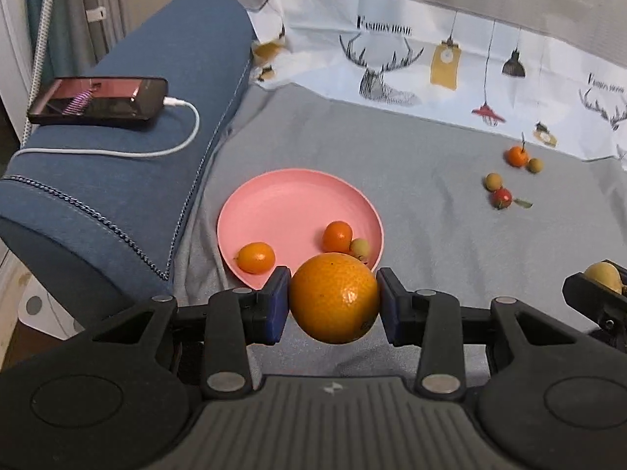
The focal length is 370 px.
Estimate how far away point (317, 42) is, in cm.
76.7
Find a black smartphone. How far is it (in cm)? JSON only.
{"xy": [99, 101], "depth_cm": 32.6}
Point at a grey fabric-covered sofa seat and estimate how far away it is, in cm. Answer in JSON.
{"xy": [394, 163], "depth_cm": 58.5}
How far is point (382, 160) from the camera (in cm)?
58.6
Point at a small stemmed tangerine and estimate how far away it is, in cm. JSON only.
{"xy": [517, 155], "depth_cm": 60.8}
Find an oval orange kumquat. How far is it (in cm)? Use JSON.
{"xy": [256, 257], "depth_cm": 39.4}
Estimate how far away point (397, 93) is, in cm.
72.3
